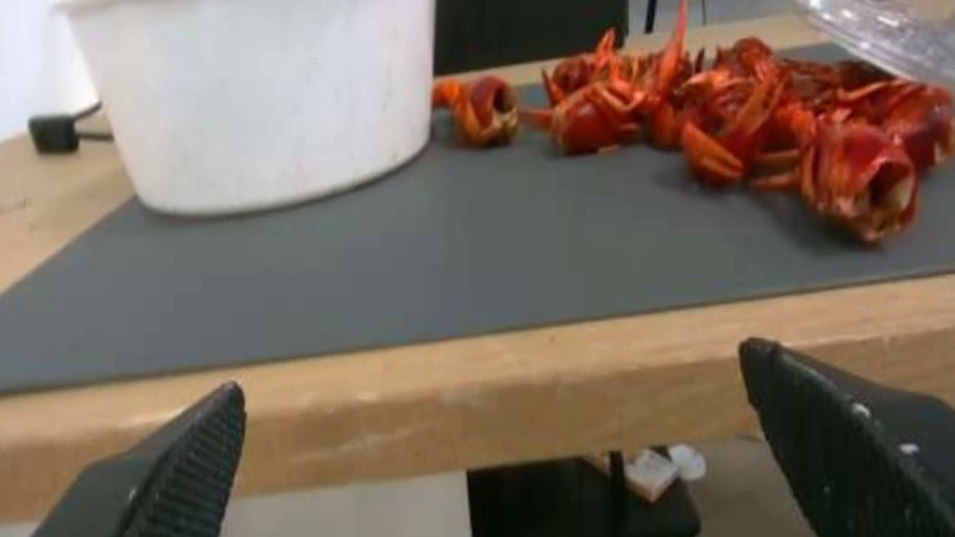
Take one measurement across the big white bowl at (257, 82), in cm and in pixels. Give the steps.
Real span ≈ 17.4 cm
Endpoints: (103, 103), (431, 59)
Span in pixels = sqrt((431 - 103)^2 + (103 - 59)^2) = 331 px
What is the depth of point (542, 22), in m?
0.644
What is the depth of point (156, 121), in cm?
29.4
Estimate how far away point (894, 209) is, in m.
0.184
